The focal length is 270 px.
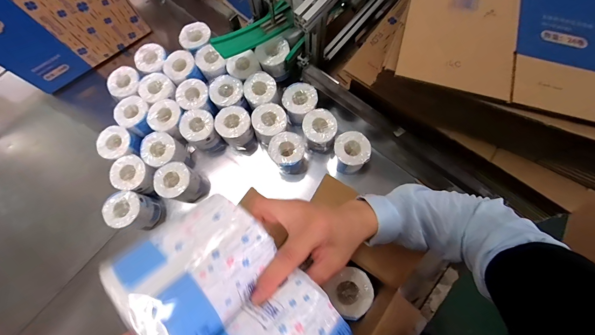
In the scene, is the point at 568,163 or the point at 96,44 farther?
the point at 96,44

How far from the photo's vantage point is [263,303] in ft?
0.71

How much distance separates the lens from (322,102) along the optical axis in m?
0.86

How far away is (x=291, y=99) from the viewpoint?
30.18 inches

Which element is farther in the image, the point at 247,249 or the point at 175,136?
the point at 175,136

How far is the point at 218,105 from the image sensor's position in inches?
30.60

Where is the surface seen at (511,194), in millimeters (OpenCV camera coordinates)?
(523, 66, 670)

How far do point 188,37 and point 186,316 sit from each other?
0.85 m

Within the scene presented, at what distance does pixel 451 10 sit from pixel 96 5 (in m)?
0.94

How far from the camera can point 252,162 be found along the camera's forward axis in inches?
35.04

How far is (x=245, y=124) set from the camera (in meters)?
0.76

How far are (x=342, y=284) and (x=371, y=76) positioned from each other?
470 millimetres

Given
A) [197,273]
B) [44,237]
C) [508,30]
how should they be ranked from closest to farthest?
[197,273] → [508,30] → [44,237]

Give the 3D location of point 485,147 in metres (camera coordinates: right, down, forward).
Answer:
(0.422, -0.045, 0.616)

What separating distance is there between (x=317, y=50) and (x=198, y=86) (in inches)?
13.75

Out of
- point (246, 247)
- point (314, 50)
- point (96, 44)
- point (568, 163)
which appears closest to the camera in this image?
point (246, 247)

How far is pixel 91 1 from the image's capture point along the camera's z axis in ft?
2.56

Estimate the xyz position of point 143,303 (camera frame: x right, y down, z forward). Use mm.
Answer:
(-94, 83, 167)

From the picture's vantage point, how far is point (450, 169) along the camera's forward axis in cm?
66.2

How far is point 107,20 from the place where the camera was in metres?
0.85

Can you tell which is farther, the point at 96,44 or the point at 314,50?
the point at 96,44

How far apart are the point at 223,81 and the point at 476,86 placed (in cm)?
63.3

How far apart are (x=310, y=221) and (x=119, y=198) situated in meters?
0.64
